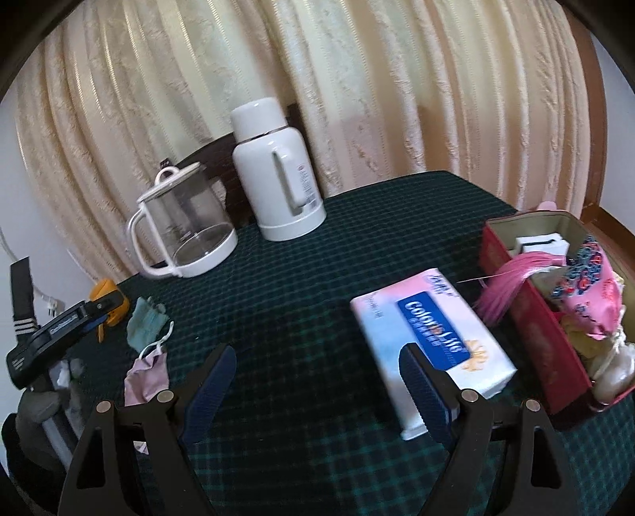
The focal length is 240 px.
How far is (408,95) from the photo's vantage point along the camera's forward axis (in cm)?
44.1

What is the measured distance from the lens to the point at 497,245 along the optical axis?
208mm

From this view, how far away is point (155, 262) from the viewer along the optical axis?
667mm

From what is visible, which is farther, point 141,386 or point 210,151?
point 210,151

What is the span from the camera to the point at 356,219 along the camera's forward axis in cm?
41.7

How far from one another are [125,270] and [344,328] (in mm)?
791

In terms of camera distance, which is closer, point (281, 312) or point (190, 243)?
point (281, 312)

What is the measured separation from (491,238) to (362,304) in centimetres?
16.6

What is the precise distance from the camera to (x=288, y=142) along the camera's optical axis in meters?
0.331

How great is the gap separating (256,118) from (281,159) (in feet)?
0.292

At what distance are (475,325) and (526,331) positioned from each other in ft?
0.258

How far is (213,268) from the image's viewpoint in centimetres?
41.8

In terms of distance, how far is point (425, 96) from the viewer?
48.9 centimetres

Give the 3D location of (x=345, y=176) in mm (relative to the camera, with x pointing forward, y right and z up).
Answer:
(658, 75, 293)

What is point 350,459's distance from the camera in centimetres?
15.0

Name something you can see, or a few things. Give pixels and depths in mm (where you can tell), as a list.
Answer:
- tissue pack [433, 337]: 159 mm
- white thermos [278, 175]: 348 mm
- desk [302, 286]: 319 mm
- red box [532, 330]

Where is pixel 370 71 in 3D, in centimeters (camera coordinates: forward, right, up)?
(45.9, 13.4, 54.5)

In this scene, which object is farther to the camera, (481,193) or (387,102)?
(387,102)
